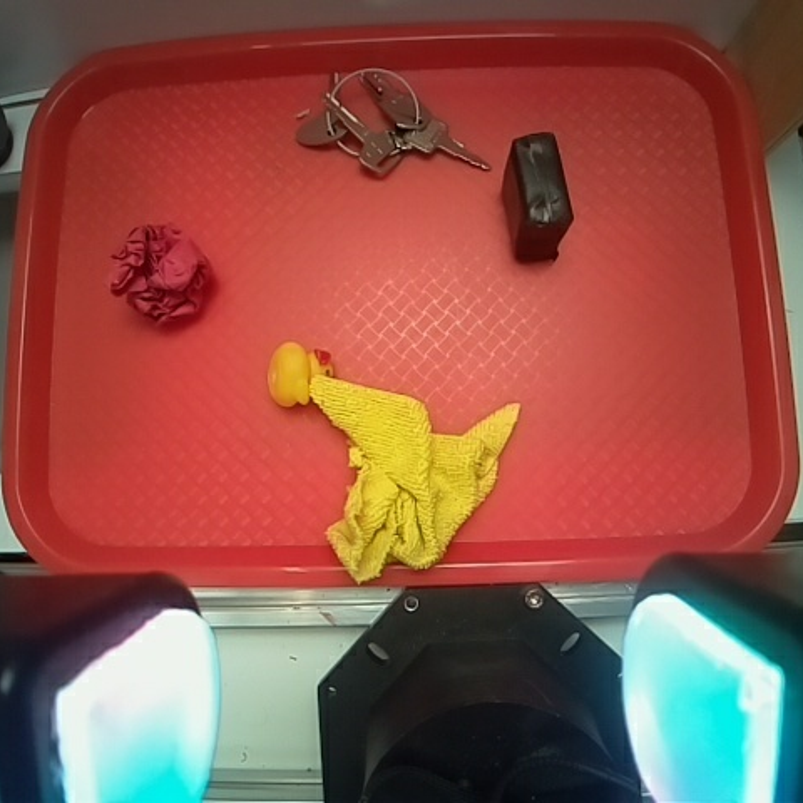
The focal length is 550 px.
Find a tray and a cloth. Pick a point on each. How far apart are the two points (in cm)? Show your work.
Tray: at (56, 333), depth: about 29.3 cm
Cloth: at (409, 475), depth: about 26.1 cm
Difference across the image: about 20.5 cm
Depth difference = 29.3 - 26.1 = 3.2 cm
Straight-line distance = sqrt(difference across the image^2 + depth difference^2) = sqrt(20.5^2 + 3.2^2) = 20.7 cm
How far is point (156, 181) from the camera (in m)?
0.301
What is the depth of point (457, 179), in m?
0.297
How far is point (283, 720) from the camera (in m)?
0.276
